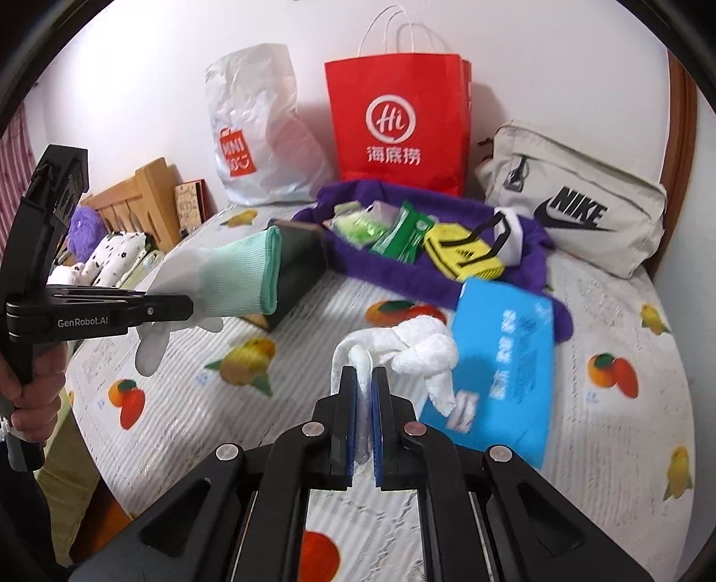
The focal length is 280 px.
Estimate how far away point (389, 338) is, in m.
0.142
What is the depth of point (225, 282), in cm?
18.0
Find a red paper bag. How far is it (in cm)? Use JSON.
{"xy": [398, 110], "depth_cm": 35.5}
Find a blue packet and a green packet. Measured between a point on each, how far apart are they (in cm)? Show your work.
Blue packet: pixel (503, 332), depth ≈ 18.5 cm
Green packet: pixel (401, 243), depth ≈ 34.2 cm
Difference in the image plane ≈ 11.3 cm
Depth difference = 34.2 − 18.5 = 15.7 cm
Distance = √(difference in the image plane² + depth difference²) = √(11.3² + 15.7²) = 19.3 cm
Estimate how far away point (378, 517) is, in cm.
15.0
